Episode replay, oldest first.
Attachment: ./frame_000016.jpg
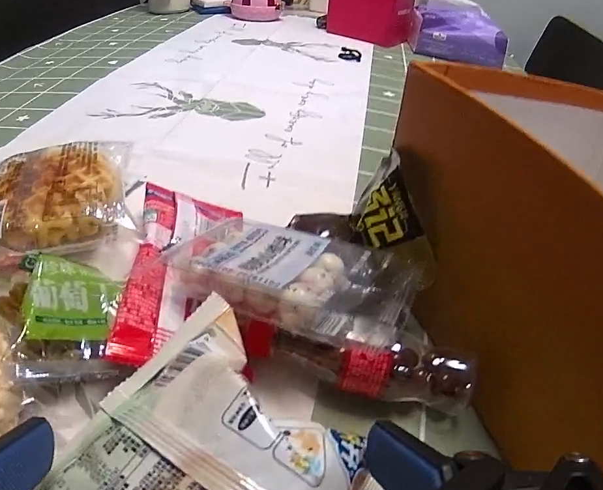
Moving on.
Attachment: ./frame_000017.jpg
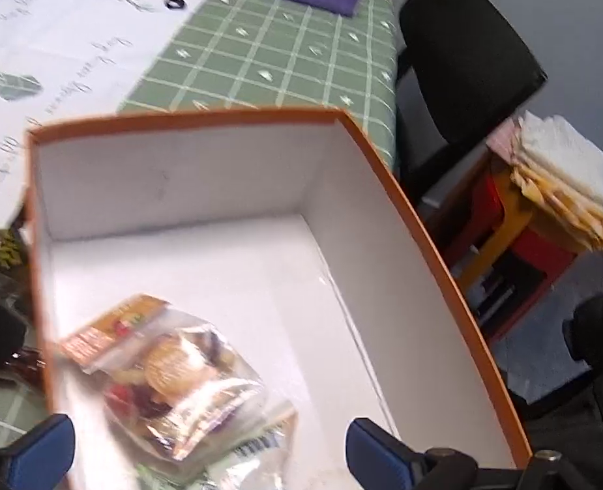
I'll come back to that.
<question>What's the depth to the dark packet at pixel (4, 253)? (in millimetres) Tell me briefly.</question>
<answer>Depth: 266 millimetres.</answer>
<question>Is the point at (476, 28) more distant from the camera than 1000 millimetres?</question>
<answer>no</answer>
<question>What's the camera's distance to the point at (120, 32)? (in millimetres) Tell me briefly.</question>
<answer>That's 534 millimetres.</answer>
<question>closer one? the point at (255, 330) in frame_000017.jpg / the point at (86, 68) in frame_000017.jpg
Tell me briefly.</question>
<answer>I'd say the point at (255, 330) in frame_000017.jpg.</answer>
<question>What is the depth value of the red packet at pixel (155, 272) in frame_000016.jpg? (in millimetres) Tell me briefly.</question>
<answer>Depth: 213 millimetres.</answer>
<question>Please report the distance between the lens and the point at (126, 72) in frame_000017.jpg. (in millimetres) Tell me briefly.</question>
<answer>About 484 millimetres from the camera.</answer>
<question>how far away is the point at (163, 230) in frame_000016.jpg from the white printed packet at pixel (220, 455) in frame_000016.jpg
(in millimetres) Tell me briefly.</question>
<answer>About 140 millimetres.</answer>
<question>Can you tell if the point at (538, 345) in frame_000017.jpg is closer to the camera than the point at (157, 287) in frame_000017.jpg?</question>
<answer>no</answer>
